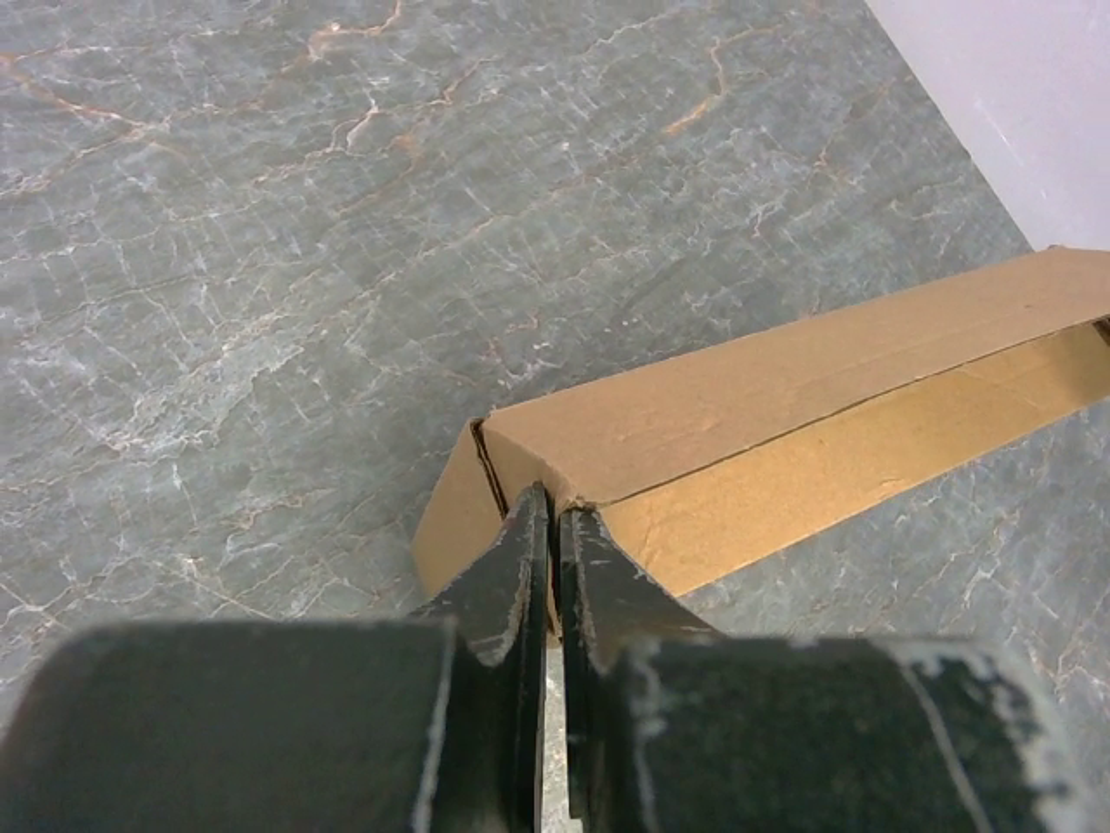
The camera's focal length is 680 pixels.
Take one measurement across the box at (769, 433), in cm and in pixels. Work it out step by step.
Physical size ≈ 6.4 cm
Endpoints: (742, 339), (800, 538)
Size in pixels = sqrt((800 - 742)^2 + (538 - 339)^2) = 207 px
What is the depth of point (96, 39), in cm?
37.3
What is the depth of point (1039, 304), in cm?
24.7
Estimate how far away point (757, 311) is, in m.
0.452
